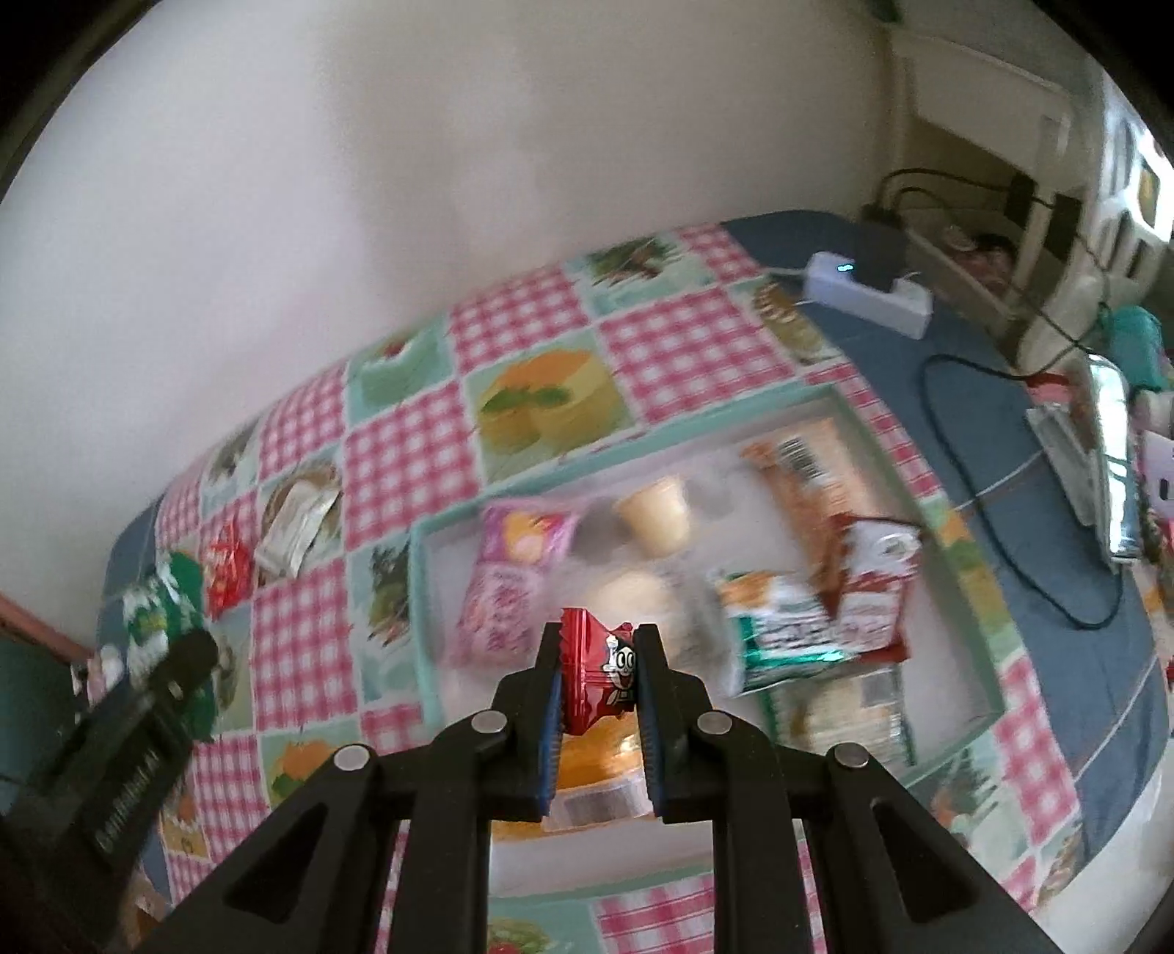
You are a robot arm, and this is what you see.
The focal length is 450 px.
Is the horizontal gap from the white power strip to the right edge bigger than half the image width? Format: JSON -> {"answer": "no"}
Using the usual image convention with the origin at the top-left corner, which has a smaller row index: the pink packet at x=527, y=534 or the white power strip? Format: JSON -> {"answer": "the white power strip"}
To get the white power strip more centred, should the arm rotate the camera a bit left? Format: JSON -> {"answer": "no"}
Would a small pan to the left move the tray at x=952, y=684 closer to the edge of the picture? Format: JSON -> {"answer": "yes"}
